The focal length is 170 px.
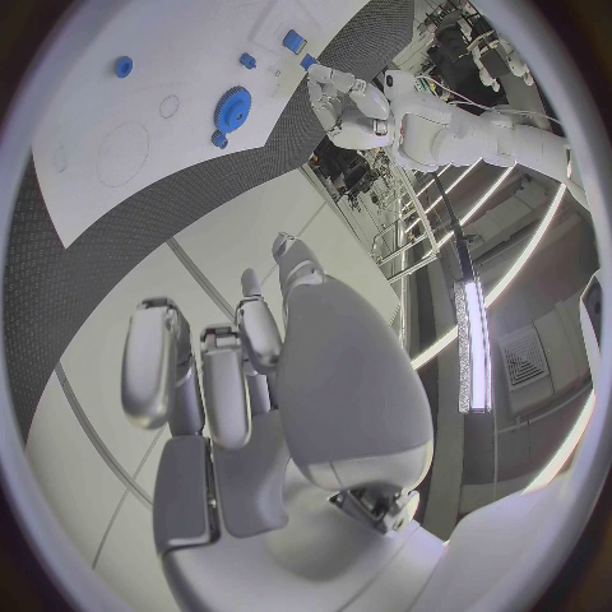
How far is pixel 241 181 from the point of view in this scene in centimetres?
39.8

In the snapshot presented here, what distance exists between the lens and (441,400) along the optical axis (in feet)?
5.444

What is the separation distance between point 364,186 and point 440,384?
222.1 cm

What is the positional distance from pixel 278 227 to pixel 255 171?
713 mm

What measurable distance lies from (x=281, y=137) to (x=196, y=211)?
0.255m

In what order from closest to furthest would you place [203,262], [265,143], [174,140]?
[174,140] < [265,143] < [203,262]

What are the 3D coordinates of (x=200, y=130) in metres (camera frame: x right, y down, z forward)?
(-0.139, -0.196, 0.168)

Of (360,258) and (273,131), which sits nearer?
(273,131)

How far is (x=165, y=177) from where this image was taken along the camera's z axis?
0.182m

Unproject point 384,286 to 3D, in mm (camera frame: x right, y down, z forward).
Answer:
(704, -135, 1345)

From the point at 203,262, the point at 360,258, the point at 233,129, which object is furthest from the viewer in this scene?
the point at 360,258

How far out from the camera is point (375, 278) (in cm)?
133.0

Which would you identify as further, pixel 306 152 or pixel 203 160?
pixel 306 152

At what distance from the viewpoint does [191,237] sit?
2.406ft

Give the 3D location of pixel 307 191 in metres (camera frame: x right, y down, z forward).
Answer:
(0.056, -0.689, 1.187)

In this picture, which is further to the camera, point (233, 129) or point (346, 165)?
point (346, 165)

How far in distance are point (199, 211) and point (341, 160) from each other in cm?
169.4

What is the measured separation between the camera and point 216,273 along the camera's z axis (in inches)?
33.17

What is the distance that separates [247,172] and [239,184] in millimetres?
34

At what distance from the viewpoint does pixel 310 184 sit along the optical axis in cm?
117.0

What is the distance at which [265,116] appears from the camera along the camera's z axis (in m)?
0.248

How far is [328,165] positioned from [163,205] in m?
1.862

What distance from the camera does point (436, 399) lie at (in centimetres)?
172.8
